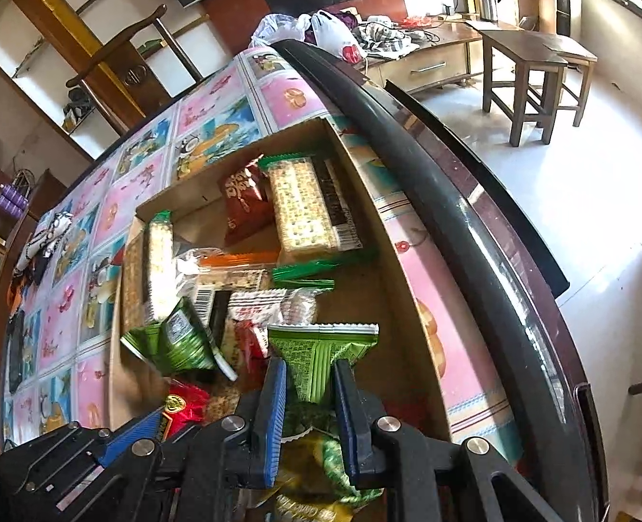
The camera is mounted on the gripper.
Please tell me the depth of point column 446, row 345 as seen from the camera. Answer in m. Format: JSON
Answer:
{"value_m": 0.147}
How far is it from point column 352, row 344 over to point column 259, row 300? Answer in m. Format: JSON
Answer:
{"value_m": 0.067}
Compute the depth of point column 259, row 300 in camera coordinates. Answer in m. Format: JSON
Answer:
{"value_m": 0.163}
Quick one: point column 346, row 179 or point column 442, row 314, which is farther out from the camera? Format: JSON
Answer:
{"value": "point column 346, row 179"}
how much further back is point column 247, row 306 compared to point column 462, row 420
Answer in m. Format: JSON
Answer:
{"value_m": 0.036}
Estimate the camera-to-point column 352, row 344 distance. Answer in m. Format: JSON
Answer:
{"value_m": 0.118}
